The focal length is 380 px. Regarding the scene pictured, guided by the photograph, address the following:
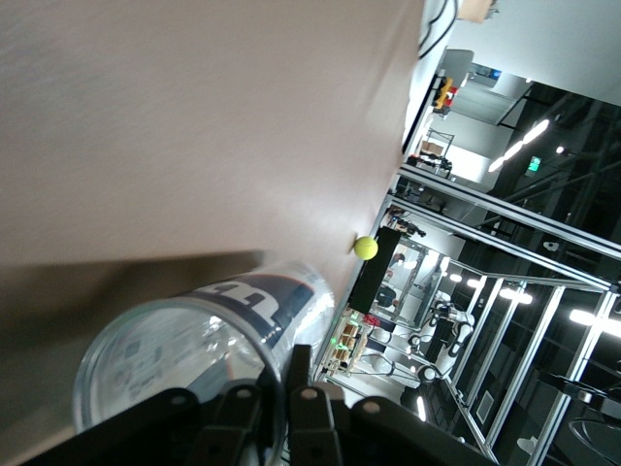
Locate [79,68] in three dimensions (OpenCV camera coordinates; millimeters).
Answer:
(-61, -44, 96)

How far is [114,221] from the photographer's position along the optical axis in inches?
5.18

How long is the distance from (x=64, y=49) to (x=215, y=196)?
108 millimetres

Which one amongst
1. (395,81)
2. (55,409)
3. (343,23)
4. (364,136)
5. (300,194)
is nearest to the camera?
(55,409)

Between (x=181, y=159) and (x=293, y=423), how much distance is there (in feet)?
0.362

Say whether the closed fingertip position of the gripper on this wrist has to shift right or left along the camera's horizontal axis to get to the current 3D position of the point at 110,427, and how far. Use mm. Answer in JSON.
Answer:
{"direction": "left", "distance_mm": 44}

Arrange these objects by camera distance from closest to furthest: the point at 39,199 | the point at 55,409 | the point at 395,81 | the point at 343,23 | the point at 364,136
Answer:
the point at 39,199 → the point at 55,409 → the point at 343,23 → the point at 364,136 → the point at 395,81

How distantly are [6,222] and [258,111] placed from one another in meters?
0.133

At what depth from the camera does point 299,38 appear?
211 mm

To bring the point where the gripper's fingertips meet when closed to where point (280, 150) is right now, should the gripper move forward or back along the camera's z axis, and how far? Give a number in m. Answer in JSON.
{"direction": "forward", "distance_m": 0.092}

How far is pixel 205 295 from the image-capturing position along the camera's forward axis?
0.461 ft

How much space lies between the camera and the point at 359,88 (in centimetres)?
39.1

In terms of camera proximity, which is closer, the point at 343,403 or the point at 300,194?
the point at 343,403

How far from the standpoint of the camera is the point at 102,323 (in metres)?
0.150

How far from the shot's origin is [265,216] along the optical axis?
0.279m

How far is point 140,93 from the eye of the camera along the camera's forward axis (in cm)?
11.9

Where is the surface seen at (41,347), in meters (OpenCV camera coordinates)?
(-0.090, 0.036, 0.124)

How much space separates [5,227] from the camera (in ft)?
0.313

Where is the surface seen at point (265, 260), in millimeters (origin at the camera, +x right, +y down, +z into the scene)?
(-41, 20, 324)

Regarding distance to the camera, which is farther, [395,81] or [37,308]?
[395,81]

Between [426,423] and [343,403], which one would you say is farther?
[343,403]

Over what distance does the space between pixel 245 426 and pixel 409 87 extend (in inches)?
32.51

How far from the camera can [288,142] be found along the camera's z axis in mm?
261

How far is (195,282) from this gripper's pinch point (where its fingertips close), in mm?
84

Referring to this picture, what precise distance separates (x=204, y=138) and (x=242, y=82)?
34mm

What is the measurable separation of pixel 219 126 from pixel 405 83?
2.047ft

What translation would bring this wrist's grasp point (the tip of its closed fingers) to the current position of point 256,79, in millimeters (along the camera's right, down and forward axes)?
(-18, -140, 21)
